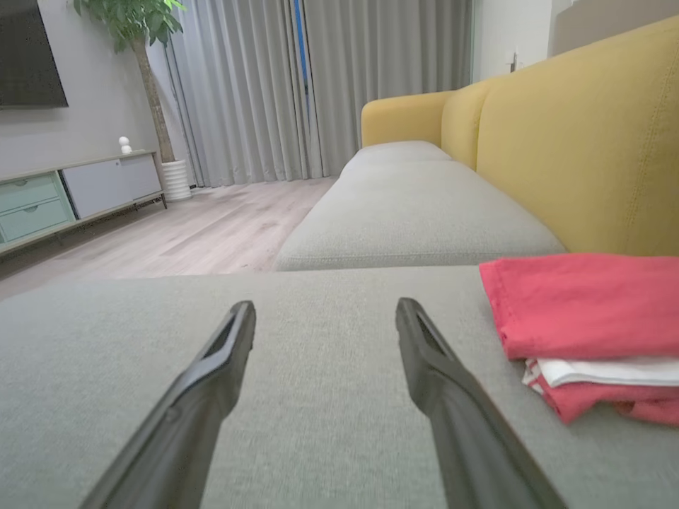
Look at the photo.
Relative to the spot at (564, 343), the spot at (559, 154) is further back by 1.6 ft.
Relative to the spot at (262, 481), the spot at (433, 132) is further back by 7.9 ft.
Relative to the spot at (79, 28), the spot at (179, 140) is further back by 4.1 ft.
